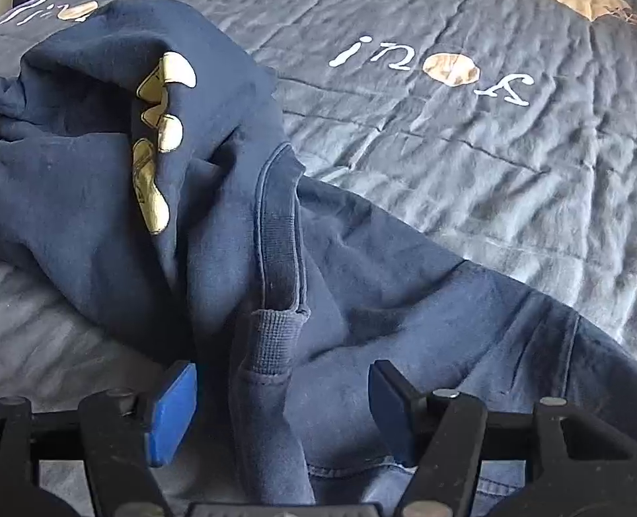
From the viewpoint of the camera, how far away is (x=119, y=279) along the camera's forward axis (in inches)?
9.94

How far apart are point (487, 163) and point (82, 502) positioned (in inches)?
13.86

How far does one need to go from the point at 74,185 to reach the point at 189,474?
0.568 ft

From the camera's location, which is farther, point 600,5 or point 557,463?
point 600,5

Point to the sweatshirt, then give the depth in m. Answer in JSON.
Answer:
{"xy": [76, 179], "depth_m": 0.260}

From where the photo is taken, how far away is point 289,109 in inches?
16.22

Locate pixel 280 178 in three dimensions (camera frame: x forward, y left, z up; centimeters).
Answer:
(24.0, 1.9, 3.9)

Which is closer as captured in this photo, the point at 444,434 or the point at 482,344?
the point at 444,434

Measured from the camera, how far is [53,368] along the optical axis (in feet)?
0.83

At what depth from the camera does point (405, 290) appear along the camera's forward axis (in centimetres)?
23.7

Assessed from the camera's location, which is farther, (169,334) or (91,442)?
(169,334)

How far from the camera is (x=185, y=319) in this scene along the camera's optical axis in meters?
0.24

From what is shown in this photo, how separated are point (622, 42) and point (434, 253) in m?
0.52

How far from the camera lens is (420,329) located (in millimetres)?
218

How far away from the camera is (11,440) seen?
0.07 m

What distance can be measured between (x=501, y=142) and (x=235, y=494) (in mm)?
329

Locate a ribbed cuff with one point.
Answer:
(271,345)

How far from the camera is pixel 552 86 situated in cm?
43.6

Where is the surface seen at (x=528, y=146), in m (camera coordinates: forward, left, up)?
(0.377, -0.177, 0.093)
